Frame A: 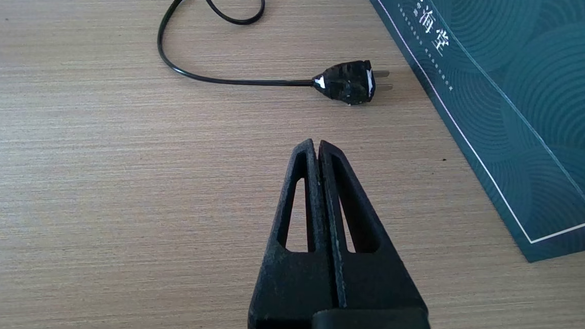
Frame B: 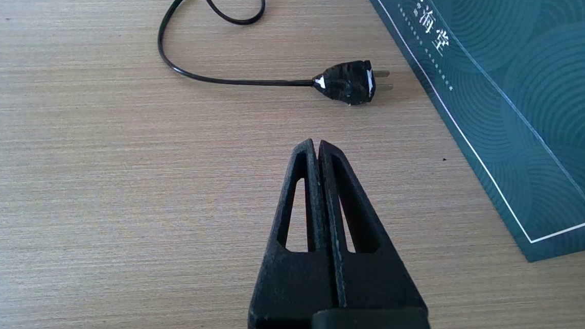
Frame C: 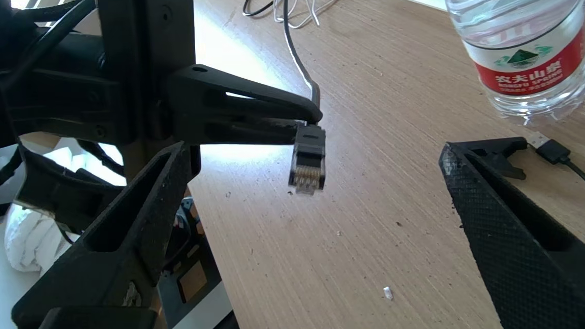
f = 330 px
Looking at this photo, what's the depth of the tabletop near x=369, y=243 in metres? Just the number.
0.324

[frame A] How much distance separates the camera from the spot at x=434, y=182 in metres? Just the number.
0.250

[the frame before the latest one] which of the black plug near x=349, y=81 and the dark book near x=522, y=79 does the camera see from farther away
black plug

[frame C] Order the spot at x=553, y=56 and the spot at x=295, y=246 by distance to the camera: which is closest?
spot at x=553, y=56

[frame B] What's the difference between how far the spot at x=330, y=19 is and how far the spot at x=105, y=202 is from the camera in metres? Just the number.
0.083

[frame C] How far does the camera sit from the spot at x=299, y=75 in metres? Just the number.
0.475

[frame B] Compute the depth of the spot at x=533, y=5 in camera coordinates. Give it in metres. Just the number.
0.182

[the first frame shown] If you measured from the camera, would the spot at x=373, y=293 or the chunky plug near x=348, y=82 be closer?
spot at x=373, y=293

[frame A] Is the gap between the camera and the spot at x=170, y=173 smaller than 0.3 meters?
yes

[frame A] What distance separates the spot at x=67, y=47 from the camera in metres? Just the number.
0.274

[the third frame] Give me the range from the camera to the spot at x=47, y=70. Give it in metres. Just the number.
0.158

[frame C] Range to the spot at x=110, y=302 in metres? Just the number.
0.062

